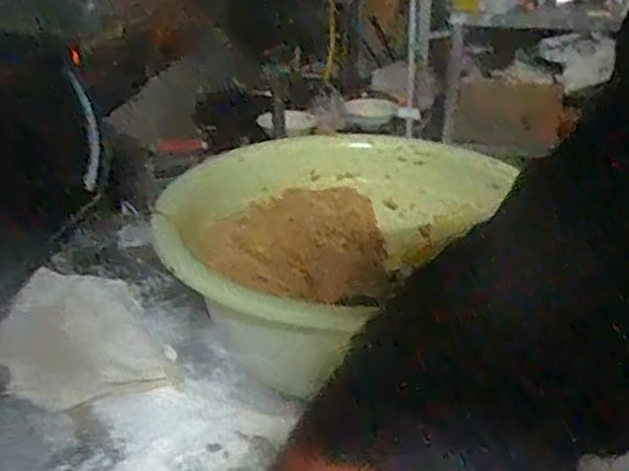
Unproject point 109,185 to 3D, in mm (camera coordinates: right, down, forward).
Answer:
(-248, -60, 856)

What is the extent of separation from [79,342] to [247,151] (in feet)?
0.983

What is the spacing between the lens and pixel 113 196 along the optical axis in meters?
0.877

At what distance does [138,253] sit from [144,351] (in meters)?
0.247

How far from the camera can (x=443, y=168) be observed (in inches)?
36.83

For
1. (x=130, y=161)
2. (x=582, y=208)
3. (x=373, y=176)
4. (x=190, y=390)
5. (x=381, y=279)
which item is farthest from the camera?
(x=373, y=176)

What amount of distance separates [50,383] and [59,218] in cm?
23.4

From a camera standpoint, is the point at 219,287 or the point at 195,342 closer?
the point at 219,287

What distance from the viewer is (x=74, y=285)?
0.870 m

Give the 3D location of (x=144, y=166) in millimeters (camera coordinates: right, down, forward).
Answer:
(-199, -81, 824)

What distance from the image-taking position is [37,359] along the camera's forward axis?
0.770 metres

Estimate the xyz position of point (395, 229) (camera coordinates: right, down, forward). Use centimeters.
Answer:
(11.1, -0.8, 95.2)

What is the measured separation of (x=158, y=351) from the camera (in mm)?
783

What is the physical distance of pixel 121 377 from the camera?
2.454ft

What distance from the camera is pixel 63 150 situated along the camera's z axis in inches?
30.49

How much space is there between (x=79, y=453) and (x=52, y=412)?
0.227 feet

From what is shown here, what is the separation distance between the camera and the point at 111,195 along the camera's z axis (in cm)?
87.3

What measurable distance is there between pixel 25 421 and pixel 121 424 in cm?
9.6

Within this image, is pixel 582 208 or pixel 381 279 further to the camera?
pixel 381 279

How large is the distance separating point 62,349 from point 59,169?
201 mm

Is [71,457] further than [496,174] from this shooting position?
No

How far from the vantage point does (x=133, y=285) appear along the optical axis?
947mm

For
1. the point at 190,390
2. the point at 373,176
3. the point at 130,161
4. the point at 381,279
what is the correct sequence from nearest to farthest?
the point at 190,390 → the point at 130,161 → the point at 381,279 → the point at 373,176
